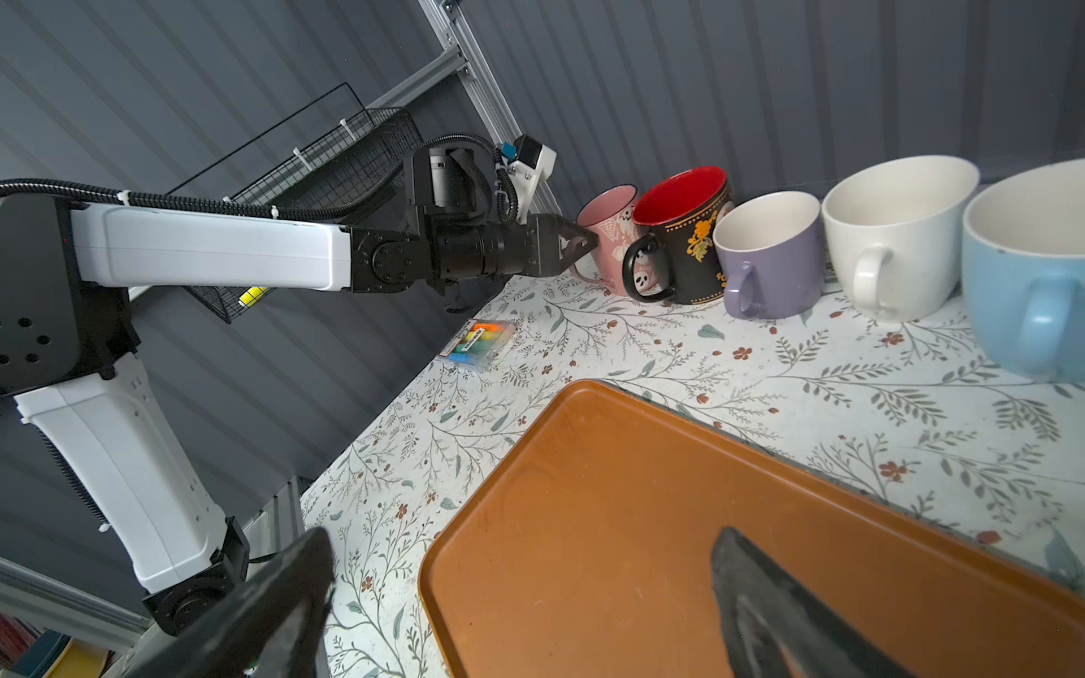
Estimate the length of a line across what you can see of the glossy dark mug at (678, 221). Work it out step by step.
Physical size ~ 14.8 cm
Edges: (670, 300), (684, 172)
Size in pixels = sqrt((684 - 670)**2 + (300 - 172)**2) = 129 px
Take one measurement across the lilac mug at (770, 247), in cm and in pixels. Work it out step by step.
Physical size ~ 11.8 cm
Edges: (762, 195), (781, 317)
Size in pixels = sqrt((781 - 762)**2 + (317 - 195)**2) = 123 px
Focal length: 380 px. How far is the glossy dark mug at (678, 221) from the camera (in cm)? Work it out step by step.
Distance = focal length * physical size / size in pixels = 380 * 14.8 / 129 = 43.6 cm
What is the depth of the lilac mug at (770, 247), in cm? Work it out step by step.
Distance = focal length * physical size / size in pixels = 380 * 11.8 / 123 = 36.5 cm
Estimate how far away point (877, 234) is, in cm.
26.4
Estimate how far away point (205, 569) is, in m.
0.355
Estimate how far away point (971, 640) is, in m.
0.186
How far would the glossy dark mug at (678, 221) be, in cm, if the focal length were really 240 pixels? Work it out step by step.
Distance = focal length * physical size / size in pixels = 240 * 14.8 / 129 = 27.5 cm
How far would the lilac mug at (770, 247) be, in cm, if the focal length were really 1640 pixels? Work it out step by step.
Distance = focal length * physical size / size in pixels = 1640 * 11.8 / 123 = 157.3 cm
